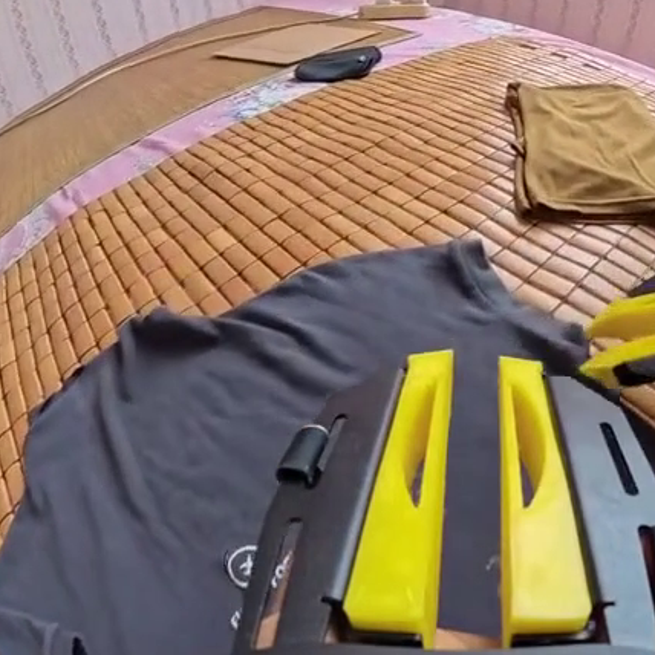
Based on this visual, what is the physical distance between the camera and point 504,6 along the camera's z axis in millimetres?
1288

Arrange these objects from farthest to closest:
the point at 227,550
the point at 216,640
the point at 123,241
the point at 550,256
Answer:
the point at 123,241 > the point at 550,256 > the point at 227,550 > the point at 216,640

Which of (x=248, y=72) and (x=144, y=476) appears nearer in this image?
(x=144, y=476)

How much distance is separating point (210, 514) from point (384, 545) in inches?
9.09

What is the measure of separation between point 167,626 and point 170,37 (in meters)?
1.623

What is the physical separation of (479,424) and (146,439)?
0.242 meters

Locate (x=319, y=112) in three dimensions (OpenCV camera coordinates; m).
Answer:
(-0.029, -0.316, 0.612)

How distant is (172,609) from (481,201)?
1.423ft

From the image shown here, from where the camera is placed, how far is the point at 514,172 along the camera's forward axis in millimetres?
436

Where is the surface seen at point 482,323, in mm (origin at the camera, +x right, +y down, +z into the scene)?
(115, -4, 306)

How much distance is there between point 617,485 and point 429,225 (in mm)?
364

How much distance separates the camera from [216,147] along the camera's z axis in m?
0.591

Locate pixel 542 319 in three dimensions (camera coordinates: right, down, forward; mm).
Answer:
(163, -8, 300)

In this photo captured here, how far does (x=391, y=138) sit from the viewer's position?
1.721ft

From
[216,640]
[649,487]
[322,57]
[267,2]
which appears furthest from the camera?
[267,2]

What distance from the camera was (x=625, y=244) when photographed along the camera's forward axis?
0.332m

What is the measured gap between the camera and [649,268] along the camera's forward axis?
308mm

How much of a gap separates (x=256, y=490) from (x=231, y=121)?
1.897 ft

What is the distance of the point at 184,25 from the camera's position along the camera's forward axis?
53.21 inches

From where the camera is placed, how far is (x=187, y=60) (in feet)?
3.254

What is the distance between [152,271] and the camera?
44.0 cm

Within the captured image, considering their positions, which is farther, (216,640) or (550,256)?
(550,256)

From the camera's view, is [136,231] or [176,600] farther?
[136,231]
